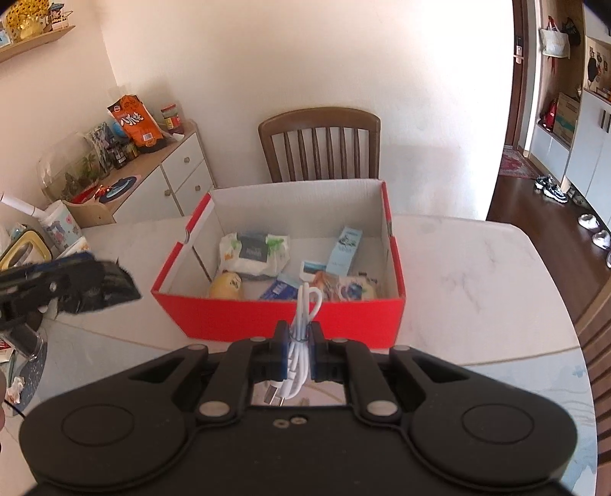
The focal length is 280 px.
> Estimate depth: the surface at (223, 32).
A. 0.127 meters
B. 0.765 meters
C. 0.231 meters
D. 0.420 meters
B.
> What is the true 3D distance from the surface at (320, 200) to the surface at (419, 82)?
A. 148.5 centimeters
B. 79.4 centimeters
B.
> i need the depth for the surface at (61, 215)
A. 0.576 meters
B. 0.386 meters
A.
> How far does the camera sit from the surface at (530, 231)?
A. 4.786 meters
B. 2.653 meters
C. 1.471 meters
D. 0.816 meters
C.
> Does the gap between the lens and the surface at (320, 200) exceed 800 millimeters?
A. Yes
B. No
B.
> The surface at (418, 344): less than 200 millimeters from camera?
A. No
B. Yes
A.
